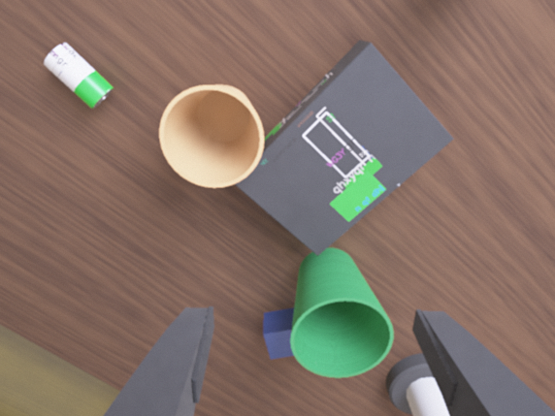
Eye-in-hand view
Q1. Is pixel x=67, y=102 farther from the camera than the cube at x=278, y=333?
A1. No

Q2. Which one is farther, camera-wise: the box at x=343, y=149 or pixel x=444, y=259? Answer in a sentence.
A2. Pixel x=444, y=259 is farther.

Q3. Which is farther from the spot the photo was taken from, pixel x=345, y=163 or pixel x=371, y=404? Answer in a sentence.
A3. Pixel x=371, y=404 is farther.

Q4. Quick one: pixel x=177, y=37 or pixel x=52, y=374, which is farther out from the camera? Answer in a sentence.
A4. Pixel x=52, y=374, it's more distant.

Q5. How much is the distance from pixel x=371, y=404 to pixel x=67, y=102? Tell me briefly.
A5. 51.0 cm or so.

Q6. Please compute the straight-line distance between the cup at x=212, y=135 and pixel x=444, y=259. Tell me briefly.
A6. 28.5 cm or so.

